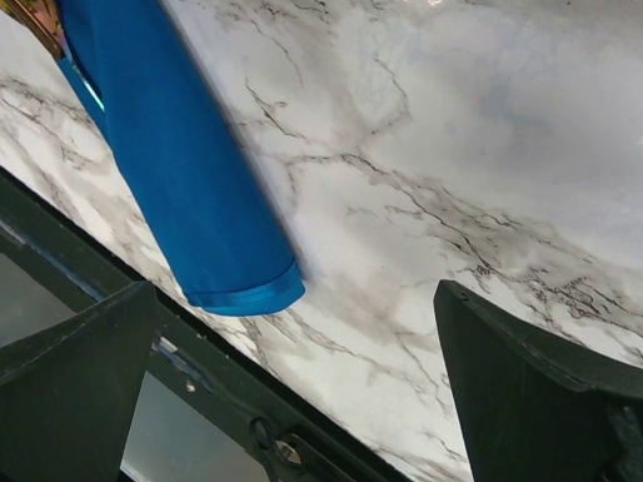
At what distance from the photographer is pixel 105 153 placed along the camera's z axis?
28.2cm

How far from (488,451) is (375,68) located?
0.12m

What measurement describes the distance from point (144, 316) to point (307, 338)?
163 millimetres

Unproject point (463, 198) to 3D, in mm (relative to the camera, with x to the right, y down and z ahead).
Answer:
(52, -16, 181)

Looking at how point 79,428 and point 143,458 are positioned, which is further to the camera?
point 143,458

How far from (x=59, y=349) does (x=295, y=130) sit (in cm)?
13.3

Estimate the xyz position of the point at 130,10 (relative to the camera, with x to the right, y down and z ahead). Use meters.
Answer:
(-0.074, -0.090, 0.186)

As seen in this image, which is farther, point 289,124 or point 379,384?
point 379,384

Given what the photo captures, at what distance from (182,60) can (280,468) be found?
34.8 cm

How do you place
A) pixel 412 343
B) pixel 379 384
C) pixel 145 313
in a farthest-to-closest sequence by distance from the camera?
pixel 379 384
pixel 412 343
pixel 145 313

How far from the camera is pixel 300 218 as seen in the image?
231 millimetres

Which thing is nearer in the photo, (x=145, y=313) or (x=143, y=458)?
(x=145, y=313)

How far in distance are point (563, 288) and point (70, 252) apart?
361 mm

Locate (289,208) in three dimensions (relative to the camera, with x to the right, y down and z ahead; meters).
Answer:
(-0.015, -0.015, 0.231)

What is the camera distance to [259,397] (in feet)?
1.23

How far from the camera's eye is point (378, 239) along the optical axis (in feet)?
0.71

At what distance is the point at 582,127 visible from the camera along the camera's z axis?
0.479 feet

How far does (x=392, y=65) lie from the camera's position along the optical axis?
0.537 feet

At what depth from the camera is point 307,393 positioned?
0.33m

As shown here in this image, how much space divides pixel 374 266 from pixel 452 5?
117mm

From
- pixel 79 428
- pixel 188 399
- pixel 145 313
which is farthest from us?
pixel 188 399

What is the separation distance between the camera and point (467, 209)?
0.18m

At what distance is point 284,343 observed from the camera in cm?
30.8
